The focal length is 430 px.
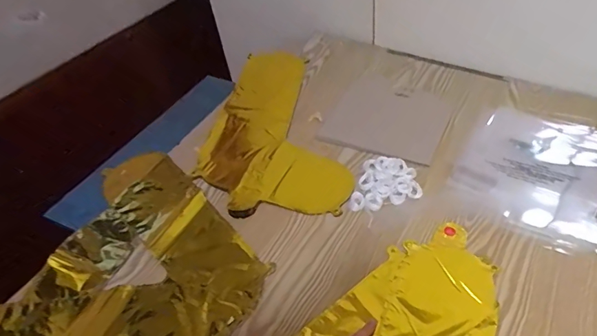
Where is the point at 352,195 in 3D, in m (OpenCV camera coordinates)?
(0.078, 0.041, 0.618)

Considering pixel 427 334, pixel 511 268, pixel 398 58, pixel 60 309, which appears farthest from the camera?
pixel 398 58

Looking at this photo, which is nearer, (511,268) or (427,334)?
(427,334)

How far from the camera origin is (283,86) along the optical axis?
0.843m

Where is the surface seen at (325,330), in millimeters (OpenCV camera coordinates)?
(31, 186, 482)

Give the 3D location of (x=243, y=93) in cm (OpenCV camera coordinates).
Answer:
(-10.1, -14.0, 84.9)

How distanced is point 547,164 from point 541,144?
0.043 meters

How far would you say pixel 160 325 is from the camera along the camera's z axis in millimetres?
521

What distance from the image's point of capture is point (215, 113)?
81.2cm

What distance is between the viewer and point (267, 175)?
675 mm

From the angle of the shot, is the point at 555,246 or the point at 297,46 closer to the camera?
the point at 555,246

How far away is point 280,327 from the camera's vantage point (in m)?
0.494

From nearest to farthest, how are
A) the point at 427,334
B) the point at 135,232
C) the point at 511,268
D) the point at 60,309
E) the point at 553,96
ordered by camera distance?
the point at 427,334, the point at 511,268, the point at 60,309, the point at 135,232, the point at 553,96

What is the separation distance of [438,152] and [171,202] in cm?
41.6

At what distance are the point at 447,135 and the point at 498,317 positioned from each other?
0.330m

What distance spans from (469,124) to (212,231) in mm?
451

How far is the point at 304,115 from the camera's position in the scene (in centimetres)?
77.9

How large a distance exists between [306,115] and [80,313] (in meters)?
0.452

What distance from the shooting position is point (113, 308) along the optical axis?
54.4cm

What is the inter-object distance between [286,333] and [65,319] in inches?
10.72

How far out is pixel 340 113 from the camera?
760 millimetres

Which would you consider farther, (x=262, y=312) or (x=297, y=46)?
(x=297, y=46)

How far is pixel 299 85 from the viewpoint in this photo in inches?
33.19
